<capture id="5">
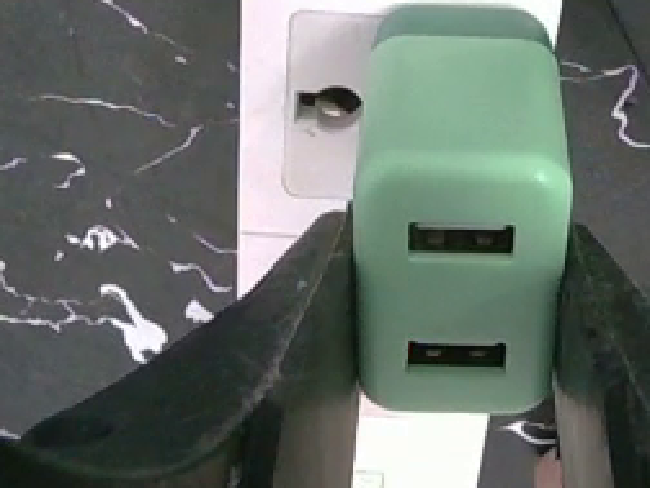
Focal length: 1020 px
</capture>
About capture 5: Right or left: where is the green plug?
Right

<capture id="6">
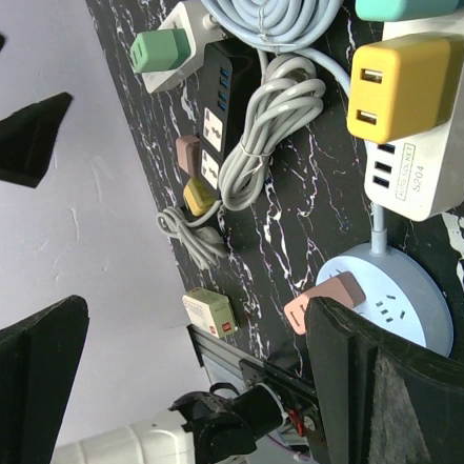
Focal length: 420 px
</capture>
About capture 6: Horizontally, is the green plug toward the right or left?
Left

